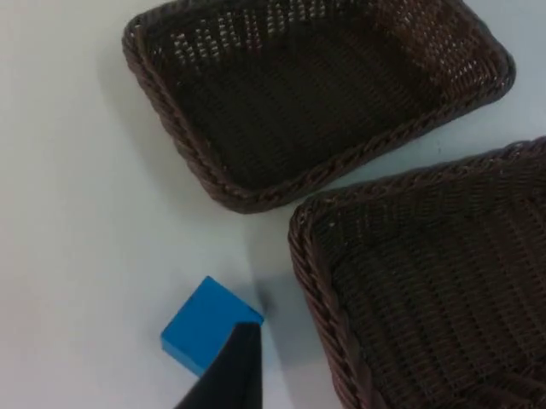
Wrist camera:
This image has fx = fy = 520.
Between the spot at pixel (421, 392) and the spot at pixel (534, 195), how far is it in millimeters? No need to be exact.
205 mm
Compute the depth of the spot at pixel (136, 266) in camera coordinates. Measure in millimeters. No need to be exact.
394 mm
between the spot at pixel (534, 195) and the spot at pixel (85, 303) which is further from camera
The spot at pixel (534, 195)
